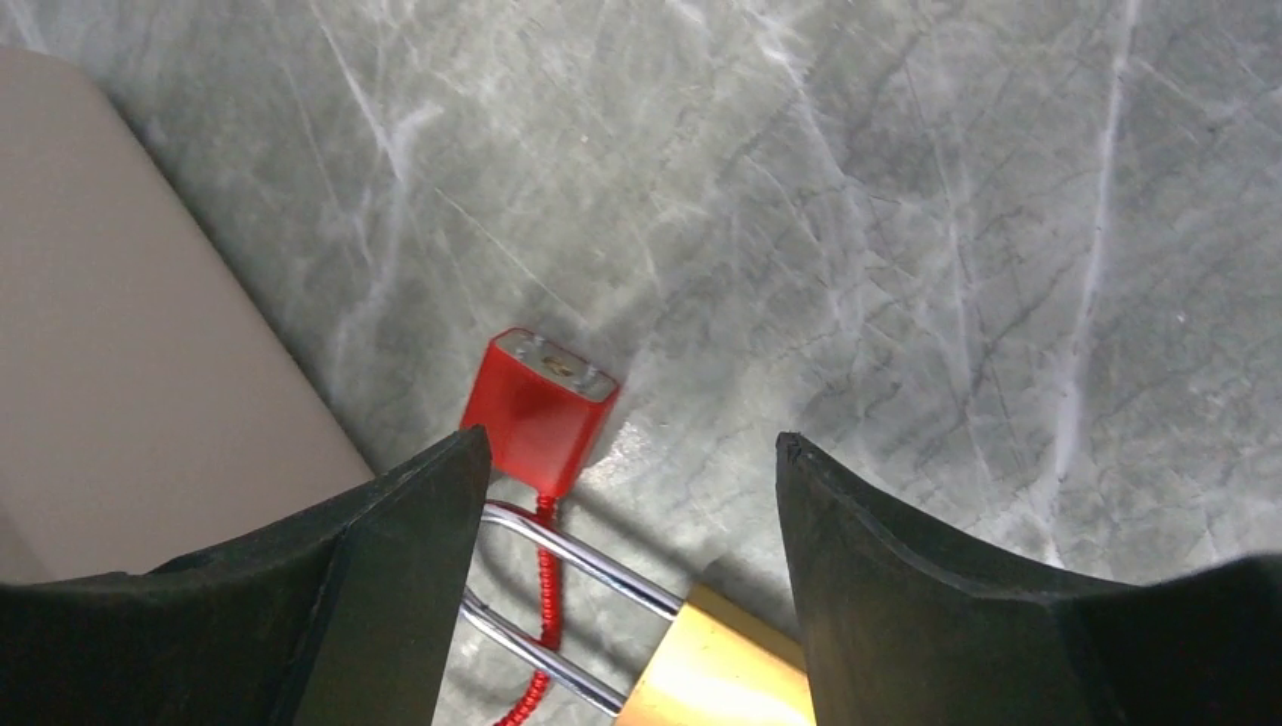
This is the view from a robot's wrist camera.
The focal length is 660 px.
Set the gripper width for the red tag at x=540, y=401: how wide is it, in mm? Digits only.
33
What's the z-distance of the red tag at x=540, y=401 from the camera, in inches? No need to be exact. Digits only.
6
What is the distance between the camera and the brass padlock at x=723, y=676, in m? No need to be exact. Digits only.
0.16
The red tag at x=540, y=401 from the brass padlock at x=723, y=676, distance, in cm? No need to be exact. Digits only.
8
